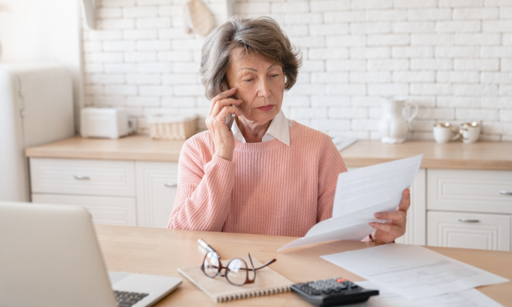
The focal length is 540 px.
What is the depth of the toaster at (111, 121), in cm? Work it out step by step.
Opposite edges: (80, 122), (135, 123)
Actual size: about 35.2 cm
Apparent size = sqrt((135 - 80)^2 + (123 - 122)^2) = 55 px
Distance from the camera = focal length * actual size / apparent size = 540 * 35.2 / 55 = 345.6 cm
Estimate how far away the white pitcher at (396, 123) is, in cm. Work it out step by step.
Opposite edges: (393, 98), (393, 143)
Actual size: about 24.8 cm
Apparent size = 143 - 98 = 45 px
Distance from the camera = focal length * actual size / apparent size = 540 * 24.8 / 45 = 297.6 cm
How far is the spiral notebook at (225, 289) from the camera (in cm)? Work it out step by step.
Opposite edges: (188, 280), (292, 282)
Actual size: about 22.3 cm
Apparent size = sqrt((292 - 188)^2 + (282 - 280)^2) = 104 px
Distance from the camera = focal length * actual size / apparent size = 540 * 22.3 / 104 = 115.8 cm
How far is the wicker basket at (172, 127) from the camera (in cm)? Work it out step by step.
Opposite edges: (149, 127), (196, 126)
Actual size: about 28.9 cm
Apparent size = sqrt((196 - 149)^2 + (127 - 126)^2) = 47 px
Distance from the camera = focal length * actual size / apparent size = 540 * 28.9 / 47 = 332.0 cm
